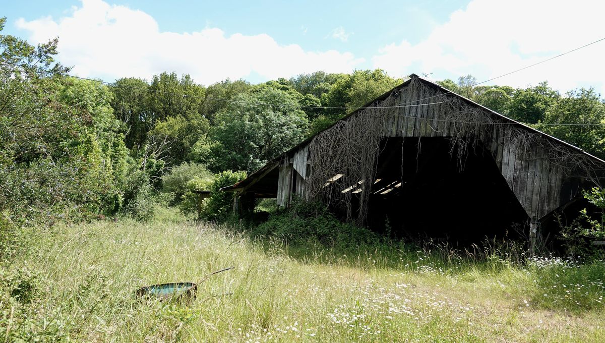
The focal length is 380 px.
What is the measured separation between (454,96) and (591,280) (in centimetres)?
578

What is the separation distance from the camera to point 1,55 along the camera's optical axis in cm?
778

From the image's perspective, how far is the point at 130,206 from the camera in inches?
883

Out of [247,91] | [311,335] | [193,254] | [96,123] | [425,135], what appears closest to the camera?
[311,335]

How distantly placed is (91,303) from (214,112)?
45859 mm

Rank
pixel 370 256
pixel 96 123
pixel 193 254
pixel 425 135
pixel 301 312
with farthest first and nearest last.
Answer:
pixel 96 123
pixel 425 135
pixel 370 256
pixel 193 254
pixel 301 312

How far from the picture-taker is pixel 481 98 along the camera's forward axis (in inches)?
1596

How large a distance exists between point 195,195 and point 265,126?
10.9 m

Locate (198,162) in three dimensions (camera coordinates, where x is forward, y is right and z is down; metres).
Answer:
(35.75, -9.80, -0.88)

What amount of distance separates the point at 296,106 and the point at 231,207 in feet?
62.8

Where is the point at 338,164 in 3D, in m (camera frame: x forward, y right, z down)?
(12.45, 1.17, -0.22)

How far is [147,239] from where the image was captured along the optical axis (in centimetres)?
747

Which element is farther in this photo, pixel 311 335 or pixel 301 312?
pixel 301 312

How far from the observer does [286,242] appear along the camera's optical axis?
11.5 metres

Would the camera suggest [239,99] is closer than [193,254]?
No

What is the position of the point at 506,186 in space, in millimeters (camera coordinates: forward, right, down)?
(14531, 7843, 572)

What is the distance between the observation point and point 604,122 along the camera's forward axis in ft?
70.6

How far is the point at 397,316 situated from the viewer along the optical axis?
14.8 ft

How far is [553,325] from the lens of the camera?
4.92 metres

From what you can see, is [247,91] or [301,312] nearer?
[301,312]

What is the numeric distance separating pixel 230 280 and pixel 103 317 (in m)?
1.75

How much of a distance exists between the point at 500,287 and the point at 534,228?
3.31 meters

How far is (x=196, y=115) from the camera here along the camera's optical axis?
1704 inches
